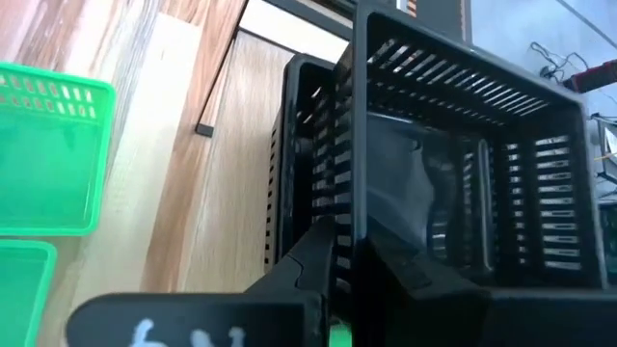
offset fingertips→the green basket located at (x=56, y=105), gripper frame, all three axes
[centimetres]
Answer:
Left 21.5 centimeters, up 2.1 centimeters, forward 15.5 centimeters
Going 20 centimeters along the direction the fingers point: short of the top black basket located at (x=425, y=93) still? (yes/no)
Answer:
No
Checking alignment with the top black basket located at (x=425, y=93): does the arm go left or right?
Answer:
Right
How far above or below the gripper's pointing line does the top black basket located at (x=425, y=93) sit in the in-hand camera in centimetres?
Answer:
Up 3.8 centimeters
